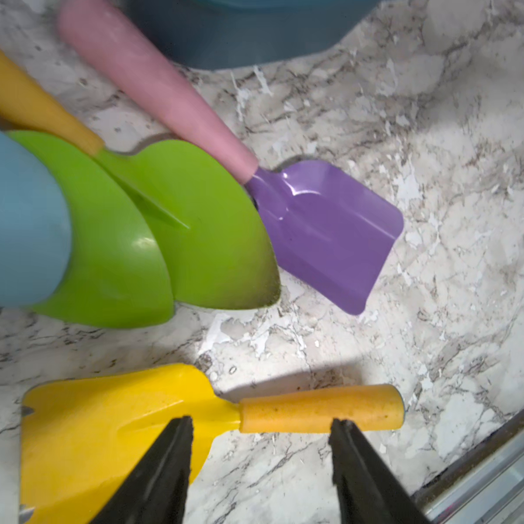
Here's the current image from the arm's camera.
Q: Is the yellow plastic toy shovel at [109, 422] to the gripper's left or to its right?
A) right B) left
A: B
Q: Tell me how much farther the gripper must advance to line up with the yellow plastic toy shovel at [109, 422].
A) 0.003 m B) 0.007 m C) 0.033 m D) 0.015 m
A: C
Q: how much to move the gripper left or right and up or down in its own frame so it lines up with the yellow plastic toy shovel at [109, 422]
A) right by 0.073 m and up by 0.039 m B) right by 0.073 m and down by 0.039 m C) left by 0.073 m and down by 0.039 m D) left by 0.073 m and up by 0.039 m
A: C
